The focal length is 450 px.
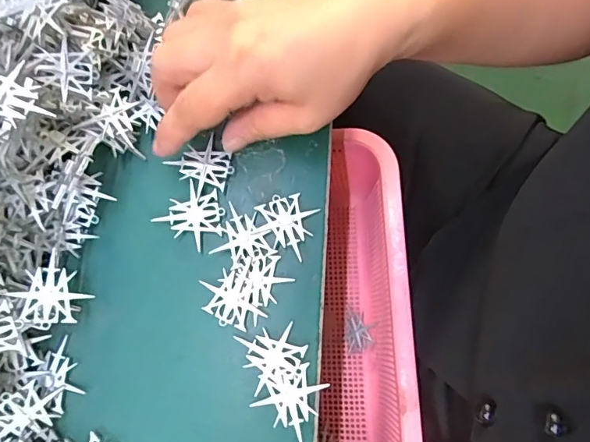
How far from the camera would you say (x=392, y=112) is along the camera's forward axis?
1.353 feet

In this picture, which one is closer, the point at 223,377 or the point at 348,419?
the point at 223,377

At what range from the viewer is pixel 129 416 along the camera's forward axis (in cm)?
25.2

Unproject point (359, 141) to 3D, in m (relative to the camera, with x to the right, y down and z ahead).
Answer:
(0.050, -0.062, 0.348)

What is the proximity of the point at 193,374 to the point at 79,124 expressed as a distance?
157mm

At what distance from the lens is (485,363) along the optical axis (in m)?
0.213

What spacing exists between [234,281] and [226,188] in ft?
0.184

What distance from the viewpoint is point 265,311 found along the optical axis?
258 mm

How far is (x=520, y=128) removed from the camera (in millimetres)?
412

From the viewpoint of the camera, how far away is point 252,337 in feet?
0.832

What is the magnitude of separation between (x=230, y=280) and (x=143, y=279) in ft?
0.176

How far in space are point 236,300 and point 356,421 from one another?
0.637ft

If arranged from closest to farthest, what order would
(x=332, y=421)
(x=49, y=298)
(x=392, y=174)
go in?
(x=49, y=298)
(x=392, y=174)
(x=332, y=421)

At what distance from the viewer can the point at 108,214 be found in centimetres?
27.0

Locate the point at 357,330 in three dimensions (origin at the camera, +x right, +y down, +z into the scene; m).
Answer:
(0.052, 0.092, 0.380)

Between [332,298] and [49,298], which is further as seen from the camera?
[332,298]

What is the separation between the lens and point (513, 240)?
0.222m

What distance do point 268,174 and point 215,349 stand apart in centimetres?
10.8

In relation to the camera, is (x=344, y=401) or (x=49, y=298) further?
(x=344, y=401)

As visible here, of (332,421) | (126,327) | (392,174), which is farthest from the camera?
(332,421)

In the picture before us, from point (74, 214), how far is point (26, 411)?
0.108 metres

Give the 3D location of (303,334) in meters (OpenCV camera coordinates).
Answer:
(0.005, 0.065, 0.258)

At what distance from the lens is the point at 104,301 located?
264 mm
